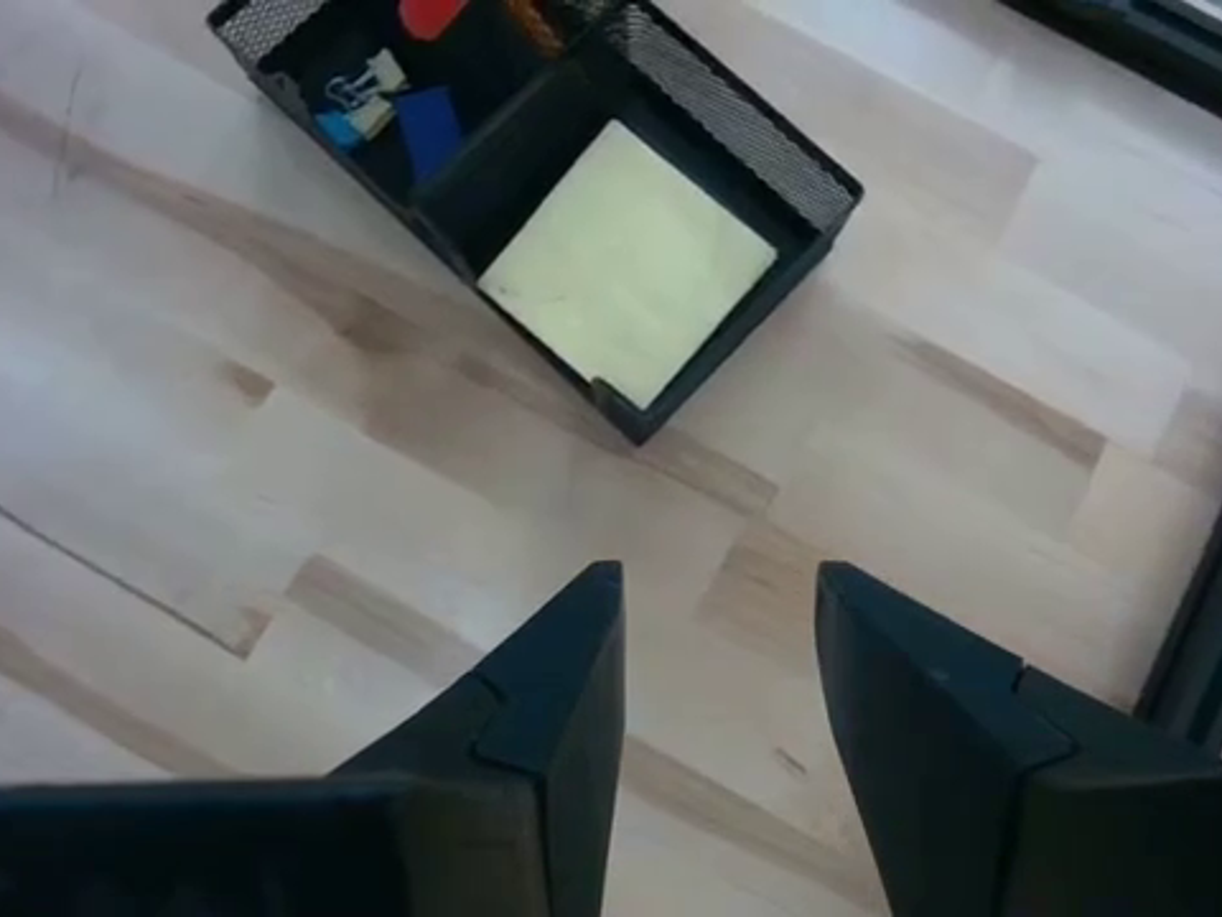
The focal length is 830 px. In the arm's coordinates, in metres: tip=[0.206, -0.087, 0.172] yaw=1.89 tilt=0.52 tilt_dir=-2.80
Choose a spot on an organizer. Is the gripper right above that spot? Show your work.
Organizer: pixel (604, 64)
Where the gripper would land: (700, 589)
Error right in the picture ≈ -0.033 m
Error up in the picture ≈ 0.181 m
Picture right, in the arm's axes = (cos(yaw), sin(yaw)) = (cos(1.89), sin(1.89)) = (-0.314, 0.949)
Picture up, in the arm's axes = (-sin(yaw), cos(yaw)) = (-0.949, -0.314)
Move = error right × picture right + error up × picture up = -0.033 × (-0.314, 0.949) + 0.181 × (-0.949, -0.314) = (-0.161, -0.088) m
New position = tip + move = (0.206, -0.087) + (-0.161, -0.088) = (0.045, -0.175) m
Length of the move = √((-0.161)² + (-0.088)²) = 0.183 m
Lined up (within 0.02 m)? 0.183 ≥ 0.02, so no
